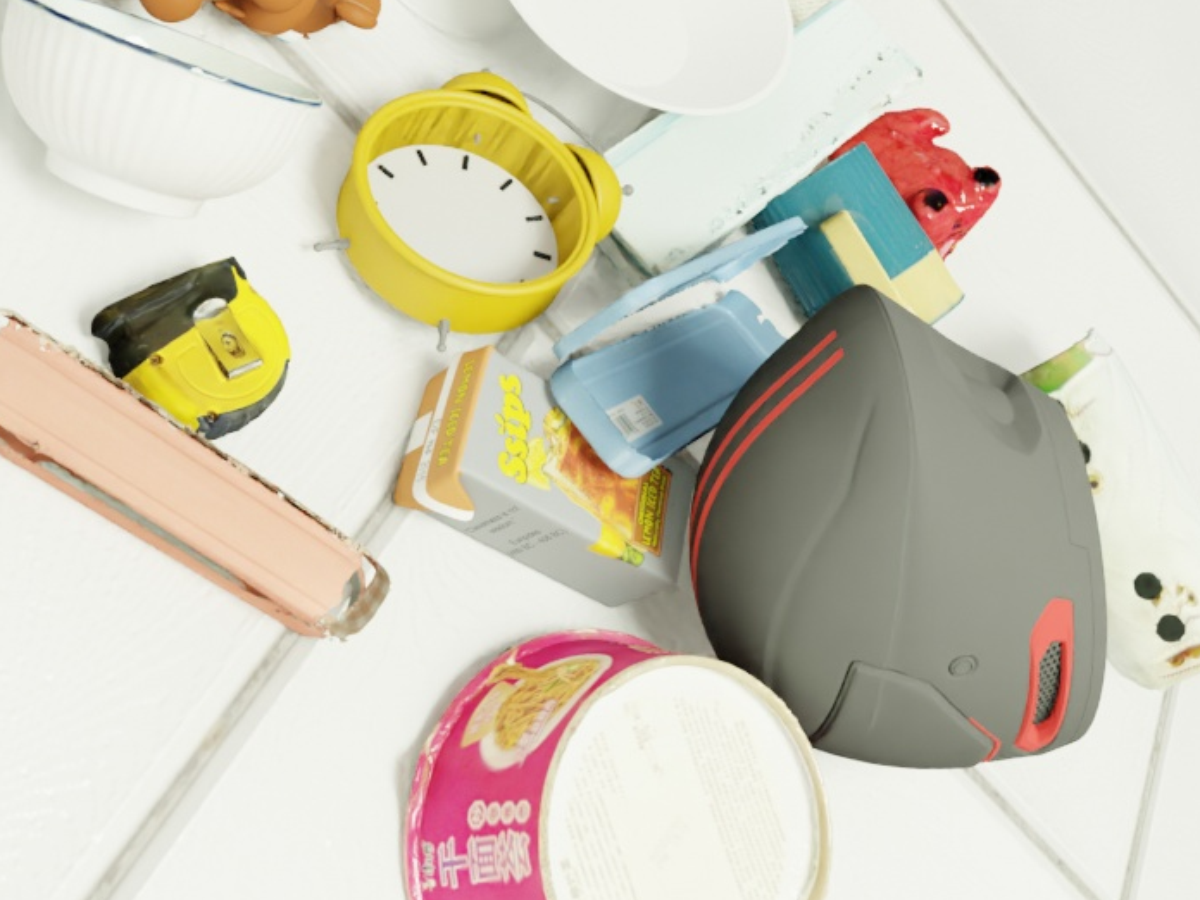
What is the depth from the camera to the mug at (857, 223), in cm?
87.8
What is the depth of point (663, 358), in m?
0.722
